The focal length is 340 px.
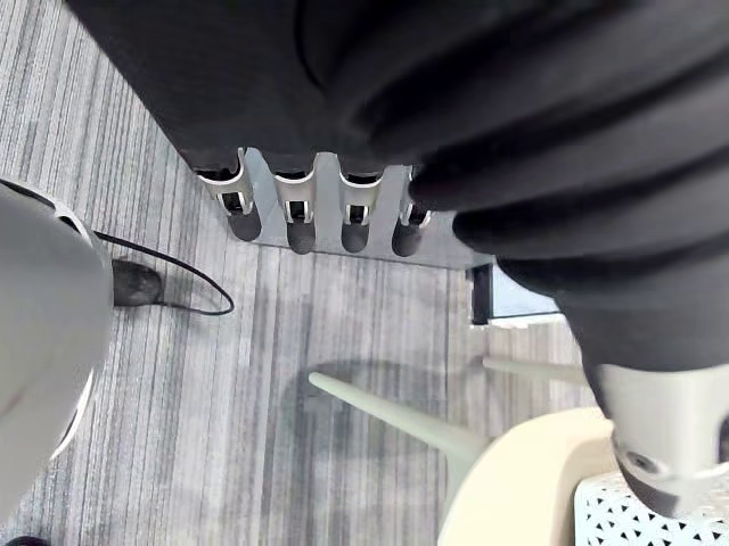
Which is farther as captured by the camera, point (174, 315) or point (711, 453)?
point (174, 315)

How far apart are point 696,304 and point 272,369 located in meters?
0.609

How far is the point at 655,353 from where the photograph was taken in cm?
8.0

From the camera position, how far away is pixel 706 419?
9.6cm

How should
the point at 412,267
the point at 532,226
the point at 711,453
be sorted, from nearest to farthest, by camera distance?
the point at 532,226 → the point at 711,453 → the point at 412,267

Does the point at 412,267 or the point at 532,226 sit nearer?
the point at 532,226

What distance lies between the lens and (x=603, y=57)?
3.8cm

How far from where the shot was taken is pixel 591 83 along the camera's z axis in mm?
41

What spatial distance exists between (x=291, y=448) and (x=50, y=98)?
2.214 ft

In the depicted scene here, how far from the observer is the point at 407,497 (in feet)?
2.227

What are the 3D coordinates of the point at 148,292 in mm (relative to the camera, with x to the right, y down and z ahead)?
(-347, 12, 532)

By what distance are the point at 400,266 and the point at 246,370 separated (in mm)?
360

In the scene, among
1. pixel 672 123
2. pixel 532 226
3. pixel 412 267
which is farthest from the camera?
pixel 412 267

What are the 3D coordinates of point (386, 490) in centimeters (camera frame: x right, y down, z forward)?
(2.7, 39.8, 66.4)

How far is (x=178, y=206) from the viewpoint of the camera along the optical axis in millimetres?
564

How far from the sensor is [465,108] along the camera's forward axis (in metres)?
0.049

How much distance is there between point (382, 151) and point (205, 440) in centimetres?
62.6

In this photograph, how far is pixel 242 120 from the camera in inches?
2.83

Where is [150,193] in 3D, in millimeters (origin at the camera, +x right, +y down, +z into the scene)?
(-356, -147, 550)

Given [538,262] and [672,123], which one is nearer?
[672,123]

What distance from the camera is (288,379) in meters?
0.614

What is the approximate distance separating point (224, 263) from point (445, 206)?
0.585m

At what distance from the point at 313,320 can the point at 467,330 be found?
0.359 m
